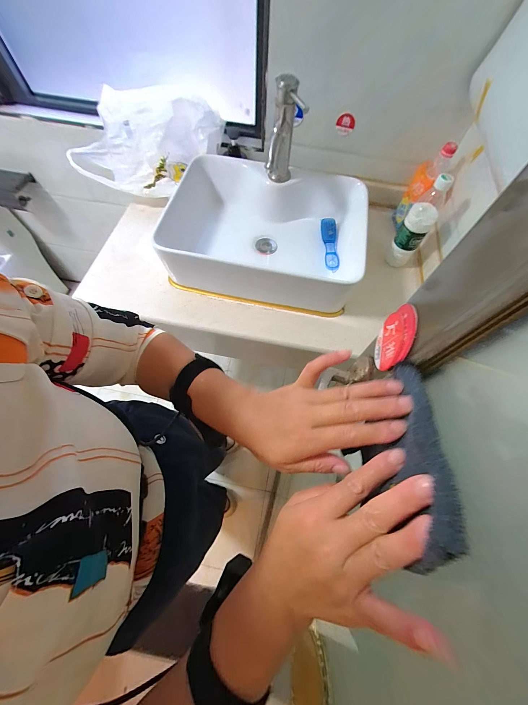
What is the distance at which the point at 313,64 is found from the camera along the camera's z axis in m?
0.641

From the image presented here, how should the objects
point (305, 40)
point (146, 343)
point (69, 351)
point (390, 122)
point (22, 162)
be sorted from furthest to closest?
1. point (22, 162)
2. point (390, 122)
3. point (305, 40)
4. point (146, 343)
5. point (69, 351)

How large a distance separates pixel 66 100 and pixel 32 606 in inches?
44.93

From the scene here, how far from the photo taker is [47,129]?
792 mm

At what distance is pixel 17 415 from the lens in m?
0.169

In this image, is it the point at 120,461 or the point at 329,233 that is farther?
the point at 329,233

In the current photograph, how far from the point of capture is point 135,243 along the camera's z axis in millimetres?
714

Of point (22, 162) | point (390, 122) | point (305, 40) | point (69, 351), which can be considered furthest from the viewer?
point (22, 162)

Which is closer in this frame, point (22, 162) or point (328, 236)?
point (328, 236)

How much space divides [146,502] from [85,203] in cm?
119.9

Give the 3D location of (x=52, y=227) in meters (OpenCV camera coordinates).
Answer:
(-0.927, -0.548, 1.167)

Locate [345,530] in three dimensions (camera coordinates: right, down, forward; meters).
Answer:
(0.056, 0.121, 0.180)

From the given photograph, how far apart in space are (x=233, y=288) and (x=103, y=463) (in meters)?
0.515

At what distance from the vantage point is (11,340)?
174 mm

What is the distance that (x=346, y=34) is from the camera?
636mm

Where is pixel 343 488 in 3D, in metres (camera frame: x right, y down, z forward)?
(0.060, 0.103, 0.201)

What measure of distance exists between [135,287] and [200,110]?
49.7 cm

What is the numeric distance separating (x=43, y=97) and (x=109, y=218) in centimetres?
38.9

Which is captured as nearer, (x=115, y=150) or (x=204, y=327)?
(x=204, y=327)

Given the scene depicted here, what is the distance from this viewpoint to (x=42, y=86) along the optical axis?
74.7cm

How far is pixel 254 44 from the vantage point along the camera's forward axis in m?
0.751

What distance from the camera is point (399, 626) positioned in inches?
5.41

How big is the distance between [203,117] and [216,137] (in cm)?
6.6
